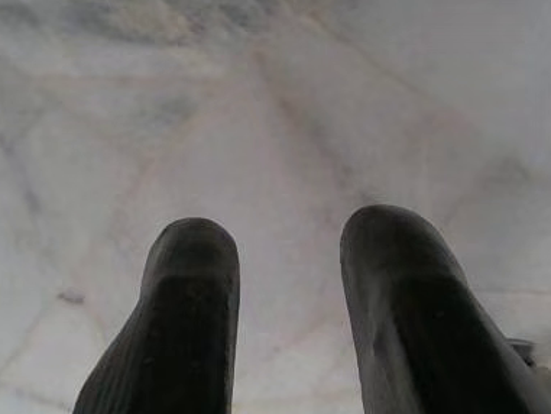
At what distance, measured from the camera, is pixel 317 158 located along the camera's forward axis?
2.226 feet

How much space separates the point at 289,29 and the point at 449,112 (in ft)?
0.663

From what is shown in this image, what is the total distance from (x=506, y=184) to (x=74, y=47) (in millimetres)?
527

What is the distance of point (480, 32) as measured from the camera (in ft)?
2.215

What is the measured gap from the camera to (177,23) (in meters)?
0.717

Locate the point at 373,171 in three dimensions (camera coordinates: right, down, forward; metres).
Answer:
(0.107, -0.038, 0.670)

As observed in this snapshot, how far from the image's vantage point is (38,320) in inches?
27.68

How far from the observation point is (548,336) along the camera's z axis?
0.639 meters

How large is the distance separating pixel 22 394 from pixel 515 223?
593mm

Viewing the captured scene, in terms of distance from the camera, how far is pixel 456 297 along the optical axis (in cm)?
7.4

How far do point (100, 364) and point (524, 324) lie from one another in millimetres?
648

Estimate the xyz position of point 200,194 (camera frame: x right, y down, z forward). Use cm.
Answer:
(-8.7, -1.4, 69.1)

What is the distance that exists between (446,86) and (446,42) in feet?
0.162

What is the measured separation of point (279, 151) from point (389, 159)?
0.122 meters

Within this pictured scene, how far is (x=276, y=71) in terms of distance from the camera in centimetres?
69.5

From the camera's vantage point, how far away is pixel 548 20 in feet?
2.197

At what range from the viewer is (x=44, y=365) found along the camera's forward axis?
2.292ft

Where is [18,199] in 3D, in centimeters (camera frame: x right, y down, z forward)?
(-31.2, -0.9, 71.9)
